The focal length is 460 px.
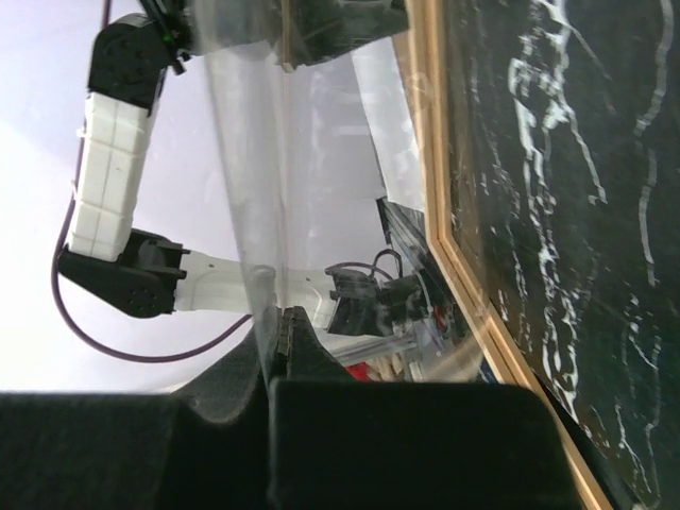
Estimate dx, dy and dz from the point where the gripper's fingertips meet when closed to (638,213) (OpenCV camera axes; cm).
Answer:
(13.3, -3.5, 3.6)

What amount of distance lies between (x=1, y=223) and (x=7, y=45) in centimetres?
32.4

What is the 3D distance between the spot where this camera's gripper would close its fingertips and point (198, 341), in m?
0.899

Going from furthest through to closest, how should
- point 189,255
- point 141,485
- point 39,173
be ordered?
point 39,173 > point 189,255 > point 141,485

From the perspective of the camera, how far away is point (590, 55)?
0.607 ft

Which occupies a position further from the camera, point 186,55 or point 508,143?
point 186,55

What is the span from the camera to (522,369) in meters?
0.347

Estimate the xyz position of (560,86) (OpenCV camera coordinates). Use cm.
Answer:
(9.7, -7.4, 21.0)

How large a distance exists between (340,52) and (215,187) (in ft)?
1.871

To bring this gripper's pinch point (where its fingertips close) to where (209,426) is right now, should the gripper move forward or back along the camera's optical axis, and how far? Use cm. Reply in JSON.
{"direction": "back", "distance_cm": 10.5}

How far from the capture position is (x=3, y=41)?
733mm

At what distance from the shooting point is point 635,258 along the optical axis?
193 millimetres

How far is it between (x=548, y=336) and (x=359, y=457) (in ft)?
0.989

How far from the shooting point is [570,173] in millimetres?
222

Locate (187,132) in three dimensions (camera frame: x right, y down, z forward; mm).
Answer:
(-281, -225, 829)

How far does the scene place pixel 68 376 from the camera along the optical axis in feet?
3.166

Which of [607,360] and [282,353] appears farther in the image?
[607,360]

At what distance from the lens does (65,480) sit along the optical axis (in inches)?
1.09

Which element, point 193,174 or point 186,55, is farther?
point 193,174

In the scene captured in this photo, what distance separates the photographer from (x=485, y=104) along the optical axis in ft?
0.967

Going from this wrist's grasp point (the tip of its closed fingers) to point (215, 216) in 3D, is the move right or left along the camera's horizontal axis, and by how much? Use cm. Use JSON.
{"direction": "left", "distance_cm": 22.8}

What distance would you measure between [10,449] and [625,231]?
217 mm

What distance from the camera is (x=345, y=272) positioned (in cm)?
59.8

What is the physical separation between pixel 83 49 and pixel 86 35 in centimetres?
2.3

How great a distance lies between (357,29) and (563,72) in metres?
0.183

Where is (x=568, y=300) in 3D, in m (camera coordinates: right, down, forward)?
(0.124, 0.025, 0.258)

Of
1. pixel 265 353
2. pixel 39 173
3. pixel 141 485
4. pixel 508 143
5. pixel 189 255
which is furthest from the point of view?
pixel 39 173
